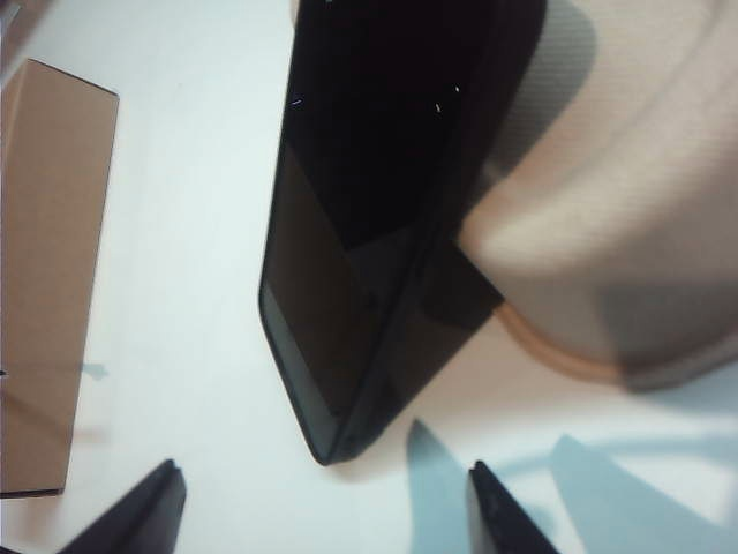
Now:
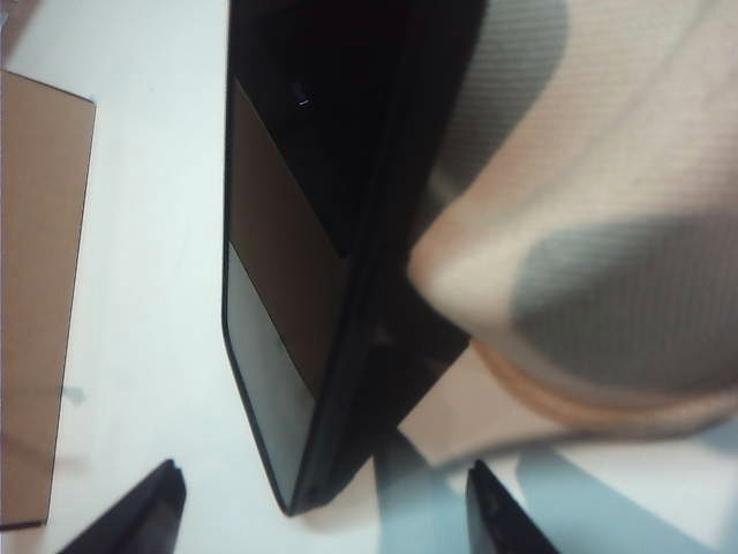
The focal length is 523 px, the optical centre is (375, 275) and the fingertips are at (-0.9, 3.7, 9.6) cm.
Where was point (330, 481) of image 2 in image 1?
[365, 431]
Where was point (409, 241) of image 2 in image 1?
[462, 213]
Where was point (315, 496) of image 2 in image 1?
[352, 443]
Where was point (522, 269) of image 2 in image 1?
[560, 232]
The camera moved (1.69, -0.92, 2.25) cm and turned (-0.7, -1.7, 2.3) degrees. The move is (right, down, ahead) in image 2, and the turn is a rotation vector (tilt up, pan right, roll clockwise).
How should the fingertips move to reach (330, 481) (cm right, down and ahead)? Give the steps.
Same point in image 1: (365, 431)
Lens distortion: small
Corrected for the turn = (365, 431) rotated by (0.7, 1.7, -2.3) degrees = (387, 424)
Shift in x = 387 - 330 = 57 px
Pixels from centre = 387 - 375 = 12 px
Depth = (focal length * move right - pixels from centre * move ahead) / shift = (523 * 1.69 - 12 * 2.25) / 57 = (883.87 - 27) / 57 = 856.87 / 57 = 15.0 cm
Right of the camera = (x - centre x) * depth / focal length = (330 - 375) * 15.0 / 523 = -1.3 cm
Down from the camera = (y - centre y) * depth / focal length = (481 - 275) * 15.0 / 523 = 5.9 cm
Offset = (right, down, depth) - fingertips = (-1.3, 5.9, 15.0) - (-0.9, 3.7, 9.6) = (-0.4, 2.2, 5.4) cm
Would closing now pinch that exact spot? no
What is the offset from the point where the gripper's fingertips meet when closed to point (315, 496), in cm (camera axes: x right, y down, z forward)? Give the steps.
Same point in image 1: (352, 443)
Lens distortion: small
Corrected for the turn = (352, 443) rotated by (0.7, 1.7, -2.3) degrees = (374, 436)
Shift in y = 436 - 496 = -60 px
Pixels from centre = 436 - 275 = 161 px
Depth = (focal length * move down - pixels from centre * move ahead) / shift = (523 * (-0.92) - 161 * 2.25) / (-60) = (-481.16 - 362.25) / (-60) = -843.41 / (-60) = 14.1 cm
Right of the camera = (x - centre x) * depth / focal length = (315 - 375) * 14.1 / 523 = -1.6 cm
Down from the camera = (y - centre y) * depth / focal length = (496 - 275) * 14.1 / 523 = 6.0 cm
Offset = (right, down, depth) - fingertips = (-1.6, 6.0, 14.1) - (-0.9, 3.7, 9.6) = (-0.7, 2.3, 4.5) cm
Would closing now pinch that exact spot? no
